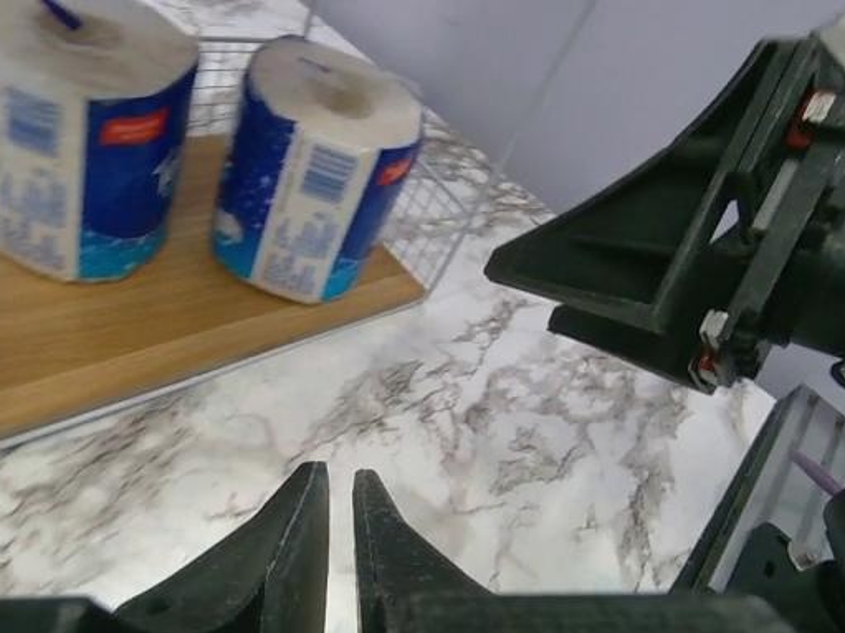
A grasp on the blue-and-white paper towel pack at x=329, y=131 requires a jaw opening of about 9.2 cm.
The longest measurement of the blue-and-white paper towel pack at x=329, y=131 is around 14.1 cm.
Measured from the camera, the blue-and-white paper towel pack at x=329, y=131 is 31.9 cm away.
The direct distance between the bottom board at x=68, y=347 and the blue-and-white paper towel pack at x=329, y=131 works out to 16.9 cm.
